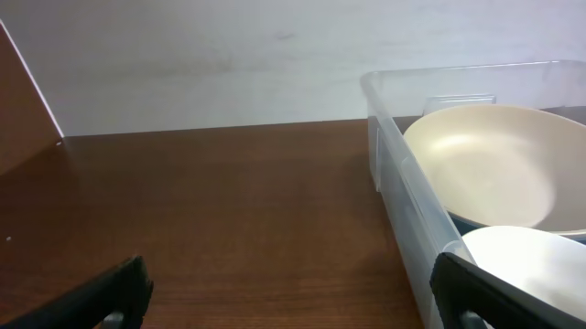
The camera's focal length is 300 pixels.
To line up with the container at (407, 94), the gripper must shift right.
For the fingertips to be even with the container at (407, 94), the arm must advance 33.4 centimetres.
